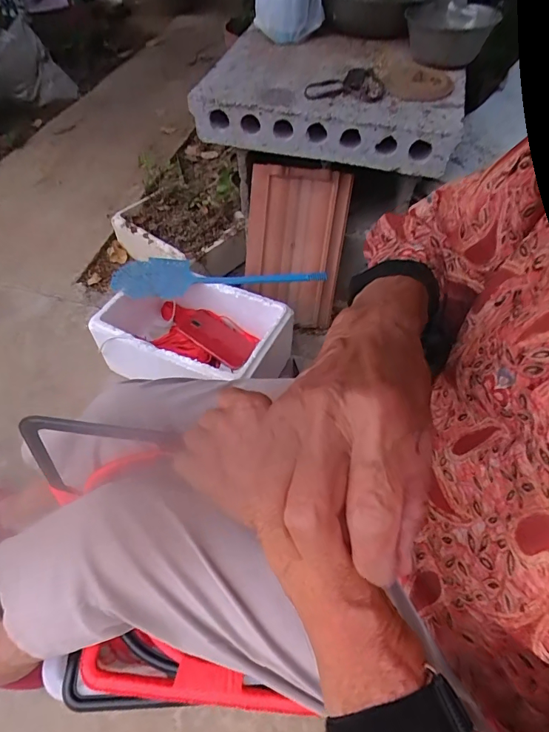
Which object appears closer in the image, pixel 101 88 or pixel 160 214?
pixel 160 214

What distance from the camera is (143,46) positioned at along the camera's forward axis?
1.972m

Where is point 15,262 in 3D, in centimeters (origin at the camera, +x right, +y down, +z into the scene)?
(-71.8, -28.6, 119.0)

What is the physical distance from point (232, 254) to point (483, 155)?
603mm

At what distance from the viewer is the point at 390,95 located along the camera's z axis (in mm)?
782

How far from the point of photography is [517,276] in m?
0.283

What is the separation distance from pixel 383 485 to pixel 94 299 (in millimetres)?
1120

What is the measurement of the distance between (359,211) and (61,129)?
136.3cm

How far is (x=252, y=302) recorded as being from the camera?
876 mm

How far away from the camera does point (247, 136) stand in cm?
82.2

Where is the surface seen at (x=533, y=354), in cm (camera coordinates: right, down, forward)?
(14.1, -0.6, 23.4)

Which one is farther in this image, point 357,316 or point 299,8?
point 299,8

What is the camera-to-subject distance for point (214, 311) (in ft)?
3.093

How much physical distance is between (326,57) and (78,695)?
115.3 cm

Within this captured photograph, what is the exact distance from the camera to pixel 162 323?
3.299ft

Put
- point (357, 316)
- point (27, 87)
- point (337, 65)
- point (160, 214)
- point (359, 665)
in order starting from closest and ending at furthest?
point (359, 665) < point (357, 316) < point (337, 65) < point (160, 214) < point (27, 87)

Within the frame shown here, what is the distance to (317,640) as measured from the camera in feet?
0.728

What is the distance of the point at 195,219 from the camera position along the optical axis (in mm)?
1133

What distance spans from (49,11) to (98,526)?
105.63 inches

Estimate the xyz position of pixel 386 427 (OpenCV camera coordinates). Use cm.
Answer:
(4.6, 2.5, 17.6)

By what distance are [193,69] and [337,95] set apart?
4.919 ft

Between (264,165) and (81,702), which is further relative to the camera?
(264,165)

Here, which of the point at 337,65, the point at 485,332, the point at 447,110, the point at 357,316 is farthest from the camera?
the point at 337,65
